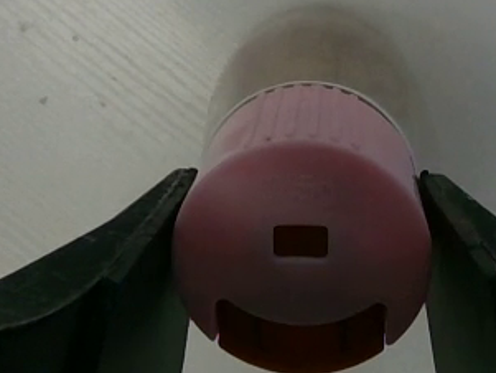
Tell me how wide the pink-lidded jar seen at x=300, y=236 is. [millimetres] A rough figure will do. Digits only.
39
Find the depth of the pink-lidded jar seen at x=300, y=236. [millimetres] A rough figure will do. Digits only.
114
